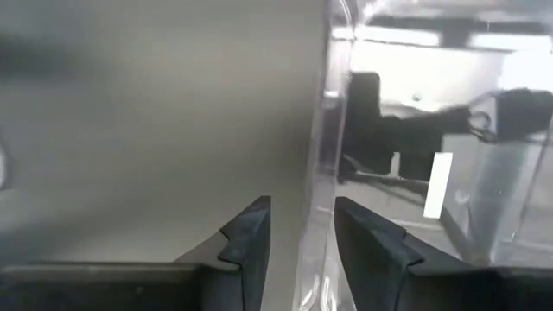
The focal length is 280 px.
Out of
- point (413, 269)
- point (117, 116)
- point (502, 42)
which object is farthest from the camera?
point (117, 116)

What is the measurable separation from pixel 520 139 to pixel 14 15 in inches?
13.64

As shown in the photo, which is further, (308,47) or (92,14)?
(92,14)

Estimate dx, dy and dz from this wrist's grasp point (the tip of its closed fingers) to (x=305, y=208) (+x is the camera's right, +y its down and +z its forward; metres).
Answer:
(0.008, 0.016, 0.079)

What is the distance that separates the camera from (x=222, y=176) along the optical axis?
19.8 cm

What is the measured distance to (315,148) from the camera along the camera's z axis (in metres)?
0.177

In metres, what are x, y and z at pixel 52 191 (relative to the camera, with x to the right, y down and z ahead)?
(-0.193, 0.029, 0.239)

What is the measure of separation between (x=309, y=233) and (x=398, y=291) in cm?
13.2

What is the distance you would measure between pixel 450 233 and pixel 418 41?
11.4cm

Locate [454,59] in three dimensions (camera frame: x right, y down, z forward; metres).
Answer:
(0.095, -0.053, 0.149)

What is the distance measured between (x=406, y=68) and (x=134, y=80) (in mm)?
178

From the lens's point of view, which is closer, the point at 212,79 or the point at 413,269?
the point at 413,269

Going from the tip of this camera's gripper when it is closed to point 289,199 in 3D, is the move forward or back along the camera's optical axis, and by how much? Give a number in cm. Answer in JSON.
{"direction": "forward", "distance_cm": 8.1}

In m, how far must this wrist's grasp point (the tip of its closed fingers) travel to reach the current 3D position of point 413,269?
0.055

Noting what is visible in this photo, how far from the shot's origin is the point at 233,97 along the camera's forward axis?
18.3 cm

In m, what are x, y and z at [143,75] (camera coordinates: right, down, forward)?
(-0.093, -0.057, 0.195)

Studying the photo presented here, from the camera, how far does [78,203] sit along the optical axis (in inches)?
9.25

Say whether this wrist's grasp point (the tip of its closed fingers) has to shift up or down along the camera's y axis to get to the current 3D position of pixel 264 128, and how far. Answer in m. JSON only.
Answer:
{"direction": "up", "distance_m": 0.037}

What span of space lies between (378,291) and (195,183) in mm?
159

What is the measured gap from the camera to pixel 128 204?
0.730 ft

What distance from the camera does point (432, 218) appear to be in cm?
16.9

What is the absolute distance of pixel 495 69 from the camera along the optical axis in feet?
0.478

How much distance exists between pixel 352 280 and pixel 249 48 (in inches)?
5.63

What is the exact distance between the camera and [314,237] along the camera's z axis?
19.1 centimetres

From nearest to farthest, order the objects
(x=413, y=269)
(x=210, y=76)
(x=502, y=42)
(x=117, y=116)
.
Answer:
(x=413, y=269) → (x=502, y=42) → (x=210, y=76) → (x=117, y=116)

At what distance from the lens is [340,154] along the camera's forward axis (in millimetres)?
174

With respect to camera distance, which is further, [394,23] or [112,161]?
[112,161]
